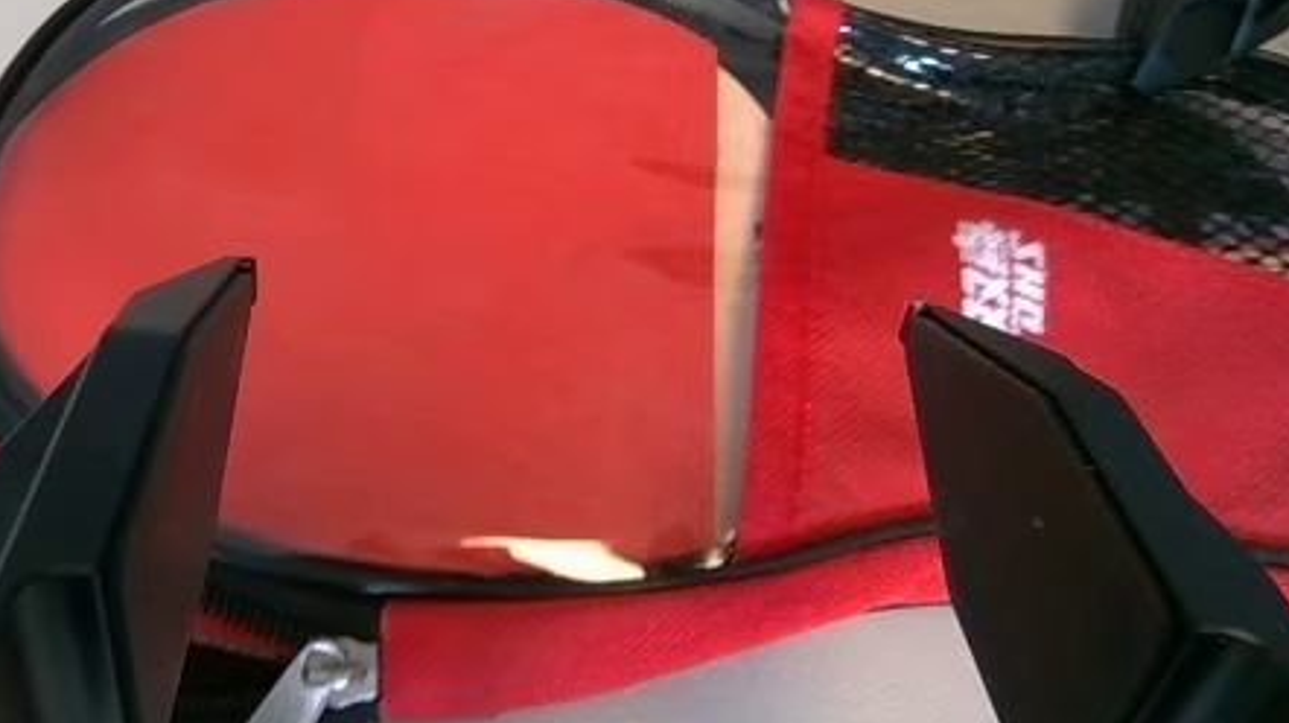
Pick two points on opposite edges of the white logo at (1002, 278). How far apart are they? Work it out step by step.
True size ≈ 1.5 cm
Edge pixels: (960, 278), (1045, 278)
Size in pixels = 1045 − 960 = 85 px
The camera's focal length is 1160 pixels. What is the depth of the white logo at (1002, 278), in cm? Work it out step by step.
Depth = focal length × true size / size in pixels = 1160 × 1.5 / 85 = 20.5 cm
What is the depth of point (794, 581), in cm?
18.1
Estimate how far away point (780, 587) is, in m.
0.180
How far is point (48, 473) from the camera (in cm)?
8.6
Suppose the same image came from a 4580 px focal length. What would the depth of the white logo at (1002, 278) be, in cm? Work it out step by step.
Depth = focal length × true size / size in pixels = 4580 × 1.5 / 85 = 80.8 cm
